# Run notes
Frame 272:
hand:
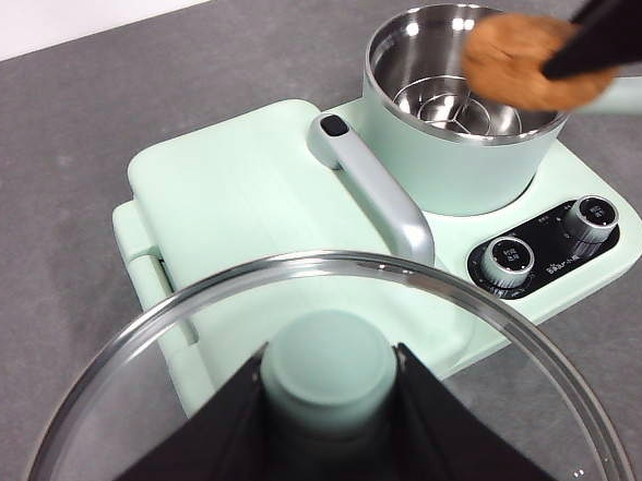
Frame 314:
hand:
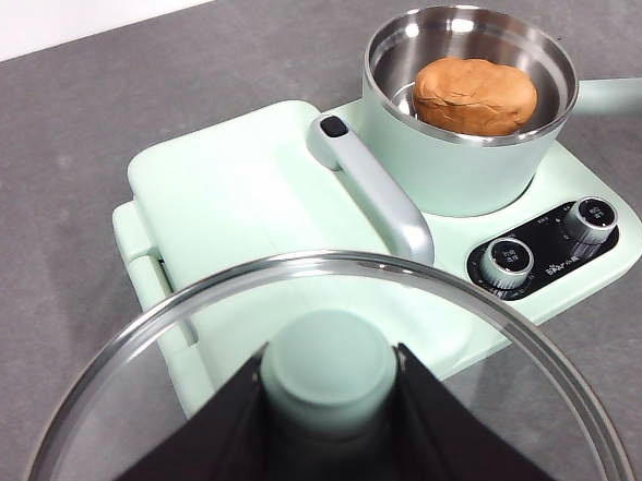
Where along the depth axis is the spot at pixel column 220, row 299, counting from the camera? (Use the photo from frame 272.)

approx. 0.176 metres

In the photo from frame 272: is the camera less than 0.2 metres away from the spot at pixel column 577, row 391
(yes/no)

yes

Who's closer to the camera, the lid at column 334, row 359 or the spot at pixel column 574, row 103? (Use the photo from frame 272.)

the lid at column 334, row 359

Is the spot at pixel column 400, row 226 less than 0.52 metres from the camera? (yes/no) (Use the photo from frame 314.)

yes

